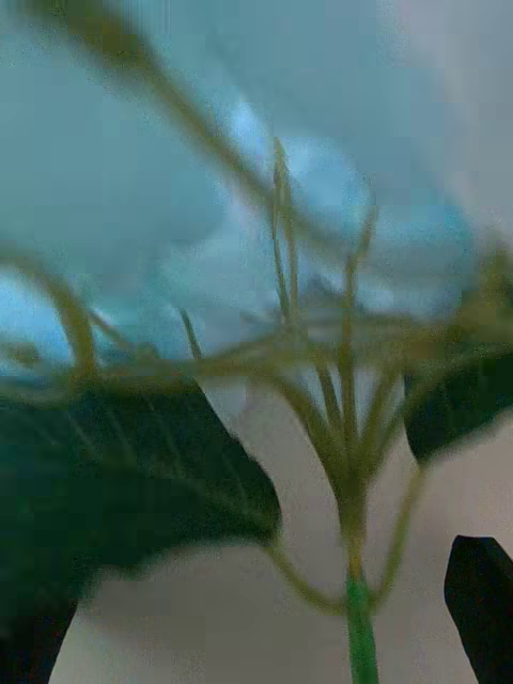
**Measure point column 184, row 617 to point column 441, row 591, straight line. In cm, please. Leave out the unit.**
6.7

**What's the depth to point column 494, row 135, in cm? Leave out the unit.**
12.6

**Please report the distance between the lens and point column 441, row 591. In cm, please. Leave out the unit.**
10.9

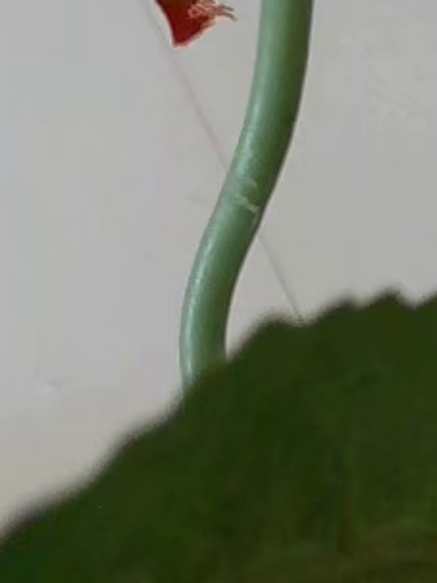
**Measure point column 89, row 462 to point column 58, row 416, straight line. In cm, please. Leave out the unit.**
1.9

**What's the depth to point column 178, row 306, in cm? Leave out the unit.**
27.1

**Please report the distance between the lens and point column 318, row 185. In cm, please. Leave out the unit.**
28.1

